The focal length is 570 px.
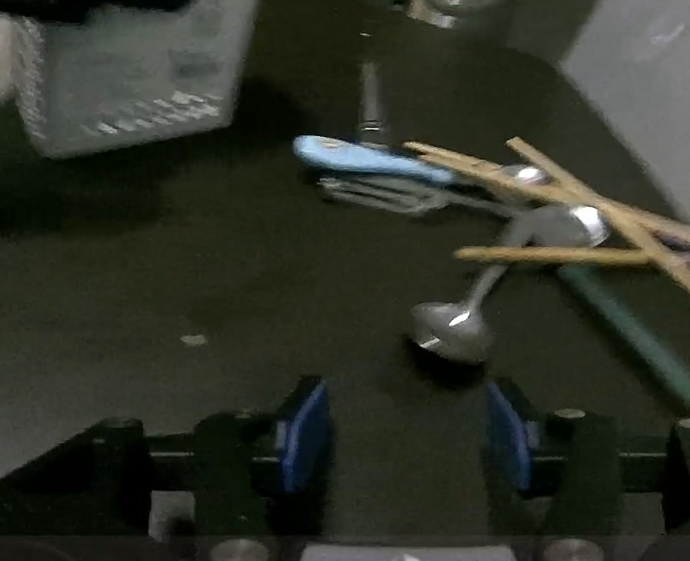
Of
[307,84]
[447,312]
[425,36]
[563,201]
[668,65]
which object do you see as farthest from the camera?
[425,36]

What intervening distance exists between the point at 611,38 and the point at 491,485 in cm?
54.2

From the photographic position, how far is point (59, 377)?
6.58 inches

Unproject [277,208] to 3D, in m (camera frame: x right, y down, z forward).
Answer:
(-0.032, -0.033, 0.265)

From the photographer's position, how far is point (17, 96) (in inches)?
10.92

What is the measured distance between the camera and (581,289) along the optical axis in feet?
0.882

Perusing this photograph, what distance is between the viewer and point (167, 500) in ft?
0.460

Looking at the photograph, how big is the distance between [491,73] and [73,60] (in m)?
0.414

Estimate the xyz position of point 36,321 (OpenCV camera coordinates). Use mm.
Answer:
(-109, 15, 180)

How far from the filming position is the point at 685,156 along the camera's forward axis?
40.7 cm

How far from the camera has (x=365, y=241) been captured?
262 millimetres

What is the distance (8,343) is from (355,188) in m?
0.179

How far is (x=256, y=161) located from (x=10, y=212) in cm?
12.9

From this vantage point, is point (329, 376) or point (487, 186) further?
point (487, 186)

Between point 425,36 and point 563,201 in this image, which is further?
point 425,36

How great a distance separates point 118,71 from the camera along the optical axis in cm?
23.7

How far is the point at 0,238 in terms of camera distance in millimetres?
202

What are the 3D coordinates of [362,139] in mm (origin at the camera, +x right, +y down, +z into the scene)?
(9, -81, 322)

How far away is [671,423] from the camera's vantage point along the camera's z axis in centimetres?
21.6

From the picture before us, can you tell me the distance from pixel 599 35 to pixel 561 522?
0.634 m

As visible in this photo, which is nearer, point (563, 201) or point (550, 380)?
point (550, 380)

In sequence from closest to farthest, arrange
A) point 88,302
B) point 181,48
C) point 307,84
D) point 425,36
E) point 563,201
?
point 88,302
point 181,48
point 563,201
point 307,84
point 425,36

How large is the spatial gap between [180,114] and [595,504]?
27.0cm
